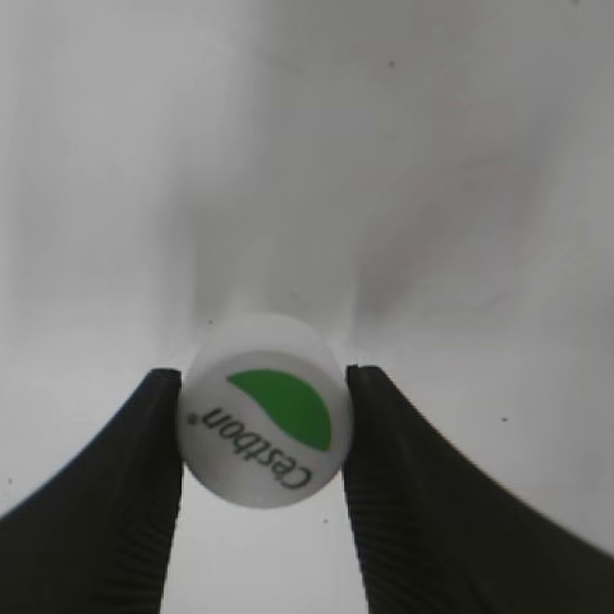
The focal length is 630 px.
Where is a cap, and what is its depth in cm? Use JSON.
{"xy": [266, 429], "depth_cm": 10.5}
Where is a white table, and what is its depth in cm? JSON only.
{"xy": [53, 192], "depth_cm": 13.5}
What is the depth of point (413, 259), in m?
0.134
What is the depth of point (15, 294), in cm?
14.2
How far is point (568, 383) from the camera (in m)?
0.139
